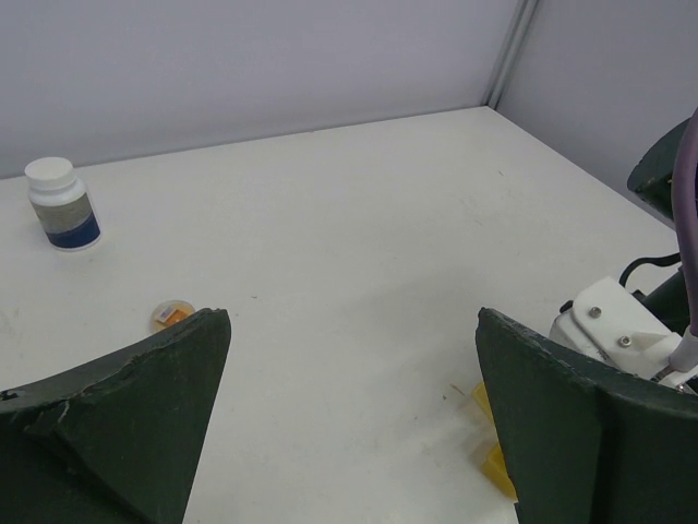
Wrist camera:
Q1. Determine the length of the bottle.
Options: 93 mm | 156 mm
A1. 93 mm

